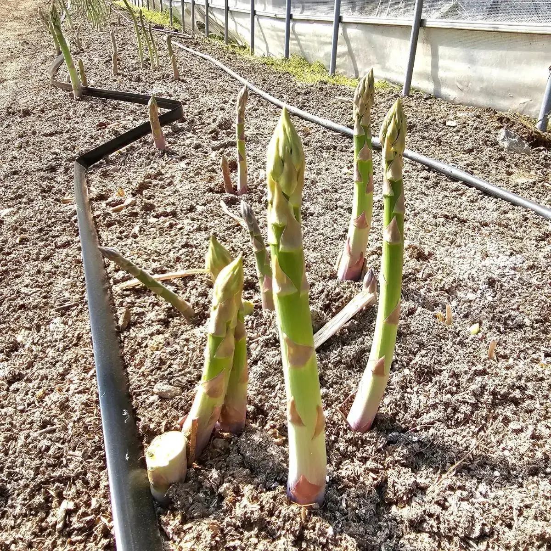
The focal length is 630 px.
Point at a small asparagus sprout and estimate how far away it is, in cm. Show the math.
Position in the image: (294, 317)
Edges: (283, 110), (310, 504)
Size in the image = √((310 - 283)² + (504 - 110)²) = 395 px
Actual size ≈ 21.0 cm
Depth = focal length · actual size / size in the image = 630 · 21.0 / 395 = 33.5 cm
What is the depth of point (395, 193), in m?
0.404
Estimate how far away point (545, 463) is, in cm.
43.8
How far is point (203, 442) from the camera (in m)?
0.430
